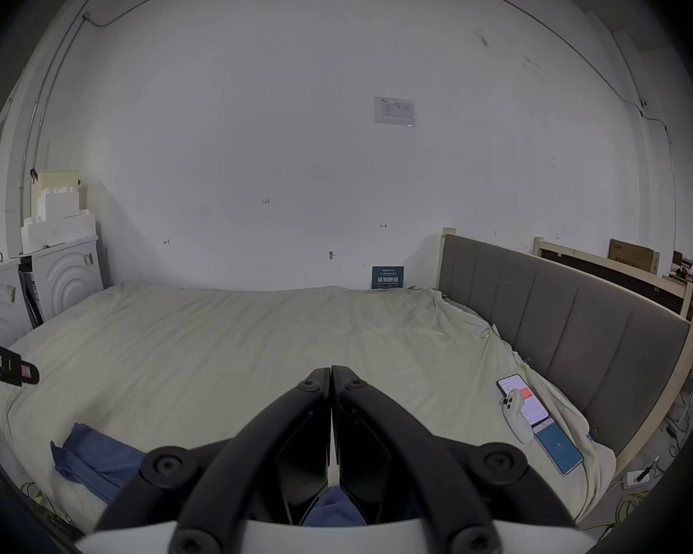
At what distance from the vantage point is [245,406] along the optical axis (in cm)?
42.7

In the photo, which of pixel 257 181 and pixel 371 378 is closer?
pixel 371 378

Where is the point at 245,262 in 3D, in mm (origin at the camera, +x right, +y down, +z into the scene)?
(-545, -74, 1171)

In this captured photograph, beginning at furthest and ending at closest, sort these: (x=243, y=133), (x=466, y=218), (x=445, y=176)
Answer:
(x=466, y=218) > (x=445, y=176) > (x=243, y=133)

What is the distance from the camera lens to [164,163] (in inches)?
37.84

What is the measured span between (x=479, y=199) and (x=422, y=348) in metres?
1.015

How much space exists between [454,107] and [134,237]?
6.981ft

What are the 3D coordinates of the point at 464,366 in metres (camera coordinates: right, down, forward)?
(0.326, 0.247, 0.561)

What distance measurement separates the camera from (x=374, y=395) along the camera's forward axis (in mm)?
79

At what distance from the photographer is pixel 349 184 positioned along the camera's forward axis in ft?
3.652

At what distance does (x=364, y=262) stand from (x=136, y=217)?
145.5cm

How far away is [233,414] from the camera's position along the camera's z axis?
0.401m

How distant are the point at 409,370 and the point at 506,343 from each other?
33.3 cm

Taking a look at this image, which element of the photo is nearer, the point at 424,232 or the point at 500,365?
the point at 500,365

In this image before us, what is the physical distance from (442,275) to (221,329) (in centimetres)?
103.5

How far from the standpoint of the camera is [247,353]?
24.27 inches

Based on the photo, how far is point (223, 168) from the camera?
1022 millimetres

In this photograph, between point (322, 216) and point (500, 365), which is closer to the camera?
point (500, 365)

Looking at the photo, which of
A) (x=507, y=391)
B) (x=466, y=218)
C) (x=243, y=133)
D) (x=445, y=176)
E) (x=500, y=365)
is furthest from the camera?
(x=466, y=218)

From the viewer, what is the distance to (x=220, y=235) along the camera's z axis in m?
1.119

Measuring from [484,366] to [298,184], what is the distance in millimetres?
1095

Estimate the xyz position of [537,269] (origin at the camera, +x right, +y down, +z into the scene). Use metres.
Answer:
(0.542, -0.017, 0.515)

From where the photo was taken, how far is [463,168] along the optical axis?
1.128 m
